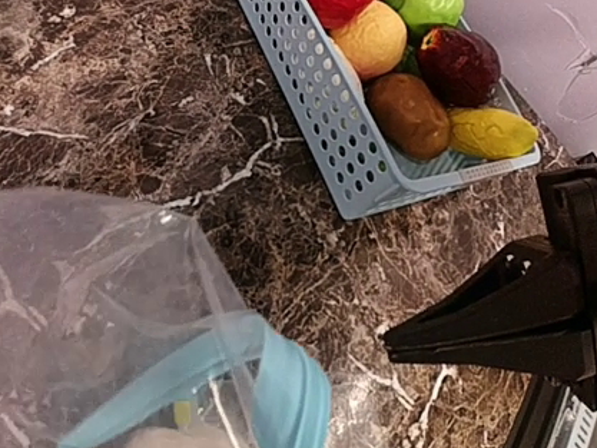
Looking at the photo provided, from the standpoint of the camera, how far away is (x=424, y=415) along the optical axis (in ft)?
1.176

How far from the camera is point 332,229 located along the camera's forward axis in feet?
1.264

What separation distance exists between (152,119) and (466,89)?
272 millimetres

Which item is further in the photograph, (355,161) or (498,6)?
(498,6)

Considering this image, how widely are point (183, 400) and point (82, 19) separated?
0.305 meters

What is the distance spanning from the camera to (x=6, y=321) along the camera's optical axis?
0.828ft

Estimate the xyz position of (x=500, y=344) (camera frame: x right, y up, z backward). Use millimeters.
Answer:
(73, -43, -164)

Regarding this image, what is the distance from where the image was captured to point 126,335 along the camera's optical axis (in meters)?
0.281

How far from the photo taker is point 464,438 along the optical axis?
14.45 inches

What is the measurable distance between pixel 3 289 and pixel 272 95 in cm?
26.5

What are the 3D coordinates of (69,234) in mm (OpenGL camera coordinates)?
(-145, -6, -289)

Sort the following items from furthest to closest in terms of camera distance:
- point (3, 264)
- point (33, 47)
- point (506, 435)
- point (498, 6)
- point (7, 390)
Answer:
1. point (498, 6)
2. point (506, 435)
3. point (33, 47)
4. point (3, 264)
5. point (7, 390)

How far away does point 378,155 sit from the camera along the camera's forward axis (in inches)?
13.07

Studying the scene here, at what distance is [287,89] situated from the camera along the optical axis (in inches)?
16.06

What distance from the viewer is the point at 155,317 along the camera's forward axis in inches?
11.51

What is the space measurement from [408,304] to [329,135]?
0.493 feet

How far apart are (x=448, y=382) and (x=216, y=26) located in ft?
1.209

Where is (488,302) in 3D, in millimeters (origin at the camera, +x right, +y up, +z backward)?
(68, -28, -166)

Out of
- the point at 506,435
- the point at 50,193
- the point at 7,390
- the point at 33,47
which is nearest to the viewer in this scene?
the point at 7,390

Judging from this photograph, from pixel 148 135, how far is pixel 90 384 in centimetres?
17.9

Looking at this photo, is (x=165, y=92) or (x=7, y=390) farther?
(x=165, y=92)

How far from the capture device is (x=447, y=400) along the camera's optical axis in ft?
1.227

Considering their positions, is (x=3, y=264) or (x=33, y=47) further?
(x=33, y=47)
